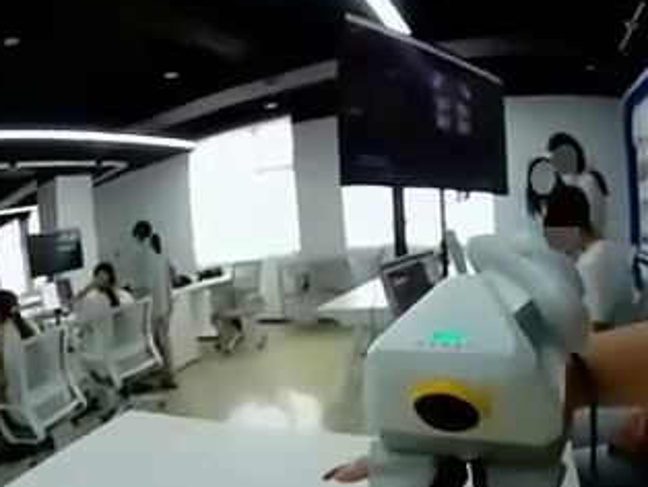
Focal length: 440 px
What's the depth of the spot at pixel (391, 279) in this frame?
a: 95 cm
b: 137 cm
a

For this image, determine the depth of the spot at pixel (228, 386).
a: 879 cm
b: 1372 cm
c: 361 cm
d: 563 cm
c

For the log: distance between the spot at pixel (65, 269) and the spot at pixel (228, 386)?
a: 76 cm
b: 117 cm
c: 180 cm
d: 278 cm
c

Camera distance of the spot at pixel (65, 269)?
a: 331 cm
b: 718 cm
a

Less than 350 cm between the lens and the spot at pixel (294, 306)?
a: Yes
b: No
b

